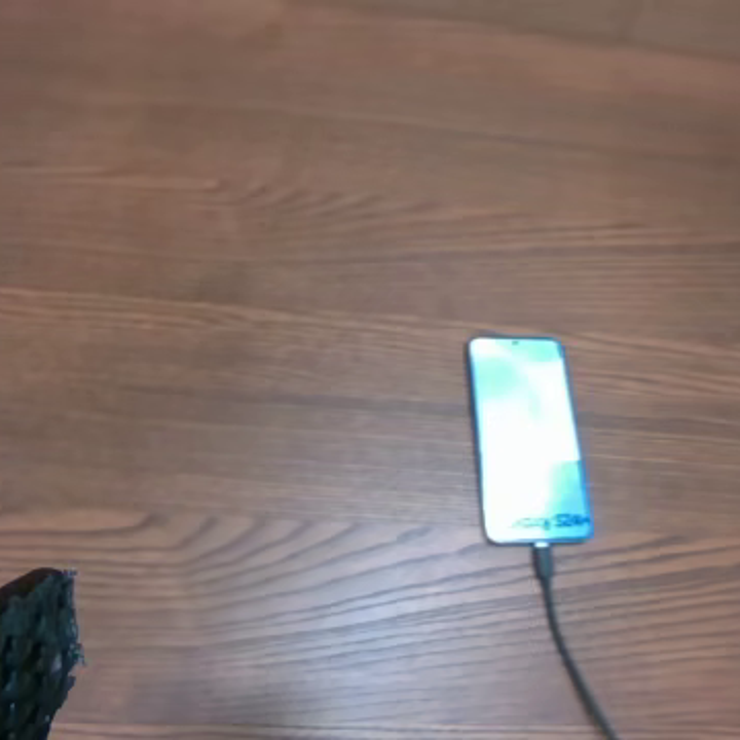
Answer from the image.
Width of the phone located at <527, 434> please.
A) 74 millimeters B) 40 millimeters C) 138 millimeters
A
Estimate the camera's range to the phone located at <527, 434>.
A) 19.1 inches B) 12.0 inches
A
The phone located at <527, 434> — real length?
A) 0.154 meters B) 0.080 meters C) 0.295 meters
A
